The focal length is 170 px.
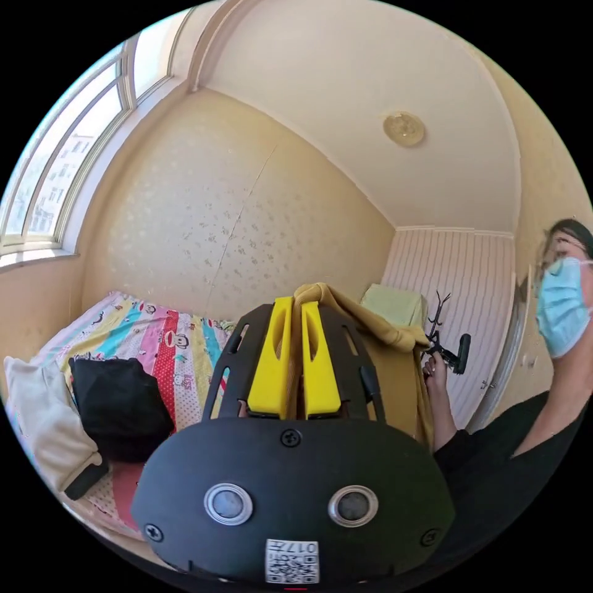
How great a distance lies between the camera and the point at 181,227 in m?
1.054

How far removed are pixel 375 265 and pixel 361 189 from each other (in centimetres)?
106.0

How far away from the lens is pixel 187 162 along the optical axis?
2.983ft

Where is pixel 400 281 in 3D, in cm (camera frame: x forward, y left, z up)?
(223.5, -146.0, 31.2)

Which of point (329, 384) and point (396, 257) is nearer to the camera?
point (329, 384)

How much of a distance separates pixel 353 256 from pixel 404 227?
121.4cm

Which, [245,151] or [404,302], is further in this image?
[404,302]

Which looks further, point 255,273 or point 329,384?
point 255,273

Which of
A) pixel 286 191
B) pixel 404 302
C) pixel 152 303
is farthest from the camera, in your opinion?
pixel 404 302

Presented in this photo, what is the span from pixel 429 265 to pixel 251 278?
7.436ft

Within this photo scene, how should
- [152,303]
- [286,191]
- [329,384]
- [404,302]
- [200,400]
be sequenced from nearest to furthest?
[329,384], [200,400], [152,303], [286,191], [404,302]

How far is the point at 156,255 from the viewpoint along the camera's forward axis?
3.284 feet

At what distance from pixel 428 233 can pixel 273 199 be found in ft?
7.340

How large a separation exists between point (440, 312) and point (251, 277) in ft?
7.087

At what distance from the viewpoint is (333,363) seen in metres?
0.077

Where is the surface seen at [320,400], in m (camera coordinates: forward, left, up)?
(0.064, -0.009, -0.039)

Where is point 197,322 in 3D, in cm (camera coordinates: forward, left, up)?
(111.5, 71.9, -13.9)

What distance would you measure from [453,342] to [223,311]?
2458mm

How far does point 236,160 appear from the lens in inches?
43.51

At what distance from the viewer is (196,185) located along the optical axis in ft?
3.336

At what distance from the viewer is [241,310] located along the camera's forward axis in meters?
1.489

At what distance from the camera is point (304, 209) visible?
61.09 inches

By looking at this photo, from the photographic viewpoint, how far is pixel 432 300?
1826 millimetres
